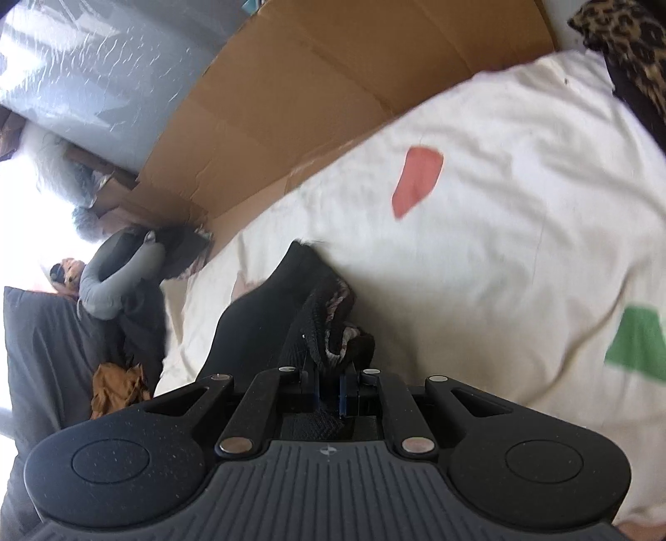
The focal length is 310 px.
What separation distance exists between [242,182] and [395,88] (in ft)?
1.10

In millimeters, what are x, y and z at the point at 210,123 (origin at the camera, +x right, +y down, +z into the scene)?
(-176, -237, 393)

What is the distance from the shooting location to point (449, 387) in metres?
0.08

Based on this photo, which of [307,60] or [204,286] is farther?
[204,286]

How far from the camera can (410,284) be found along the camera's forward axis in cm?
22.5

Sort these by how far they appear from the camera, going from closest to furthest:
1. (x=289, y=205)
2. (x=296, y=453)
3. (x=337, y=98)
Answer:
(x=296, y=453) → (x=337, y=98) → (x=289, y=205)

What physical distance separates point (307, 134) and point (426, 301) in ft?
0.98

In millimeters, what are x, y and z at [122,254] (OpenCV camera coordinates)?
(-537, -73, 674)

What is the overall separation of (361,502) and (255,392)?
4.5 cm

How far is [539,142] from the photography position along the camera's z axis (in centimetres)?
16.9

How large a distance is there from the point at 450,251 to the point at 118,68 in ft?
1.61

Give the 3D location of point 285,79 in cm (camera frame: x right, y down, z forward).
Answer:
(-4.9, -23.6, 30.0)

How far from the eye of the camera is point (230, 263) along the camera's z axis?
443 mm

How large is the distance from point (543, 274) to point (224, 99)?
408mm

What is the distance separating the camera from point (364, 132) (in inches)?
14.45

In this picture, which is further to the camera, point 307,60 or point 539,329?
point 307,60

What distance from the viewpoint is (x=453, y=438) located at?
0.208ft

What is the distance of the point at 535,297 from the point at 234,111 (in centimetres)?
40.9

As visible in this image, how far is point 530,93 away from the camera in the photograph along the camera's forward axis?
0.17 metres

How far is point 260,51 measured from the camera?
0.26 m

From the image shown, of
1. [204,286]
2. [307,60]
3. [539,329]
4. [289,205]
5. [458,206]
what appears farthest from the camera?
[204,286]

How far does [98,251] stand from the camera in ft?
2.20

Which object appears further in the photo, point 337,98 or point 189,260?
point 189,260
